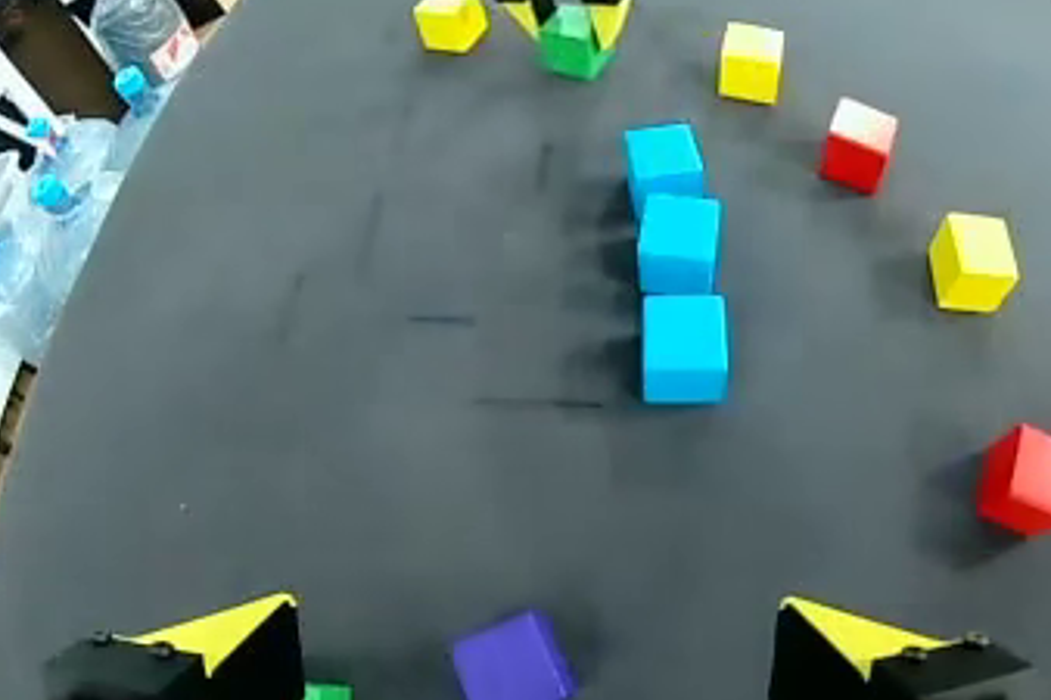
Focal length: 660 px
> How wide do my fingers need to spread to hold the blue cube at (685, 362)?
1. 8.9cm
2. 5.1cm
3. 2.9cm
3.
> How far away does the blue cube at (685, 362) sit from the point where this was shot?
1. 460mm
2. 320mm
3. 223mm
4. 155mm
3.
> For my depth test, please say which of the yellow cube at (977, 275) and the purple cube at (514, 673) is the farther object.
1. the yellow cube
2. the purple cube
1.
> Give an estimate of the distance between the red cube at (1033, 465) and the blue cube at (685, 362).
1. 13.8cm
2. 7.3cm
1.
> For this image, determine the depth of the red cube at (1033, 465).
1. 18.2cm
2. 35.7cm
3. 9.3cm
1.
